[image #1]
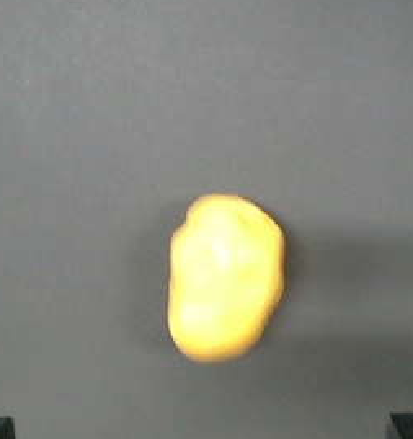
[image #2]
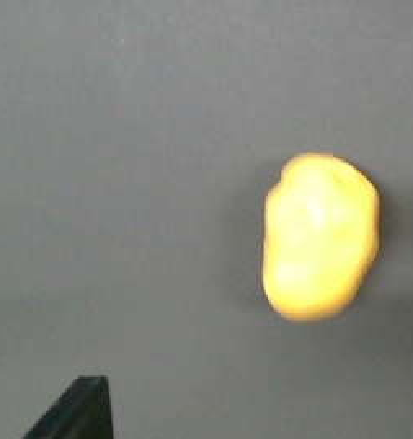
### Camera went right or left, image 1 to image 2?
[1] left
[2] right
1

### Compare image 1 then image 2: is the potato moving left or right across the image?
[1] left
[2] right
2

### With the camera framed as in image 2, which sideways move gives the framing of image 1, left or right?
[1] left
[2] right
2

